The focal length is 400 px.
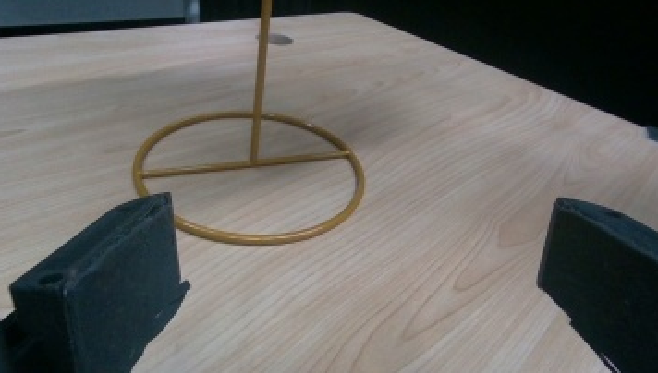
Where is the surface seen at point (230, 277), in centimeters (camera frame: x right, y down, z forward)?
(-5.1, 4.8, 20.5)

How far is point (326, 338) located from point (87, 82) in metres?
0.33

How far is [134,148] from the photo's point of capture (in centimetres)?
28.7

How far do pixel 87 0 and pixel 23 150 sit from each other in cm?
158.1

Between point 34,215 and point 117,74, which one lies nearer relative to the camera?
point 34,215

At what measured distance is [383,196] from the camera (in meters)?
0.29

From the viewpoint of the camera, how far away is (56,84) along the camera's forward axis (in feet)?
1.15

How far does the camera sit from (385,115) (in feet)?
1.32

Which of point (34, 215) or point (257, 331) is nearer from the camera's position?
point (257, 331)

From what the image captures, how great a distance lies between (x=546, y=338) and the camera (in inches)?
8.09

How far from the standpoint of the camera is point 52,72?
36.5cm

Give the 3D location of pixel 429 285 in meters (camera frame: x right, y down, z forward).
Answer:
(0.056, 0.055, 0.224)

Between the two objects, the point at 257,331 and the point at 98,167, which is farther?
the point at 98,167

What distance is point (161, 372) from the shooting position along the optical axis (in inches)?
6.30

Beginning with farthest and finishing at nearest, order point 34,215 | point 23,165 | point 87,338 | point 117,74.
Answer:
1. point 117,74
2. point 23,165
3. point 34,215
4. point 87,338

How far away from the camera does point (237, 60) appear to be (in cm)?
45.9

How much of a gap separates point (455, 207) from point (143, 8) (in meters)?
1.78

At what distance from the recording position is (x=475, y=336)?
0.20 metres

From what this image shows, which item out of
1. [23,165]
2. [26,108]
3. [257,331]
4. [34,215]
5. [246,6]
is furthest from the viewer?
[246,6]

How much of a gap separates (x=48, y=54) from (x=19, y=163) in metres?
0.20

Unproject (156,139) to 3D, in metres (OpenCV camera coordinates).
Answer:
(-0.128, -0.035, 0.295)

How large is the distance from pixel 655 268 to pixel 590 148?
41.3 centimetres

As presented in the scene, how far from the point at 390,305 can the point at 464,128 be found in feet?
0.84
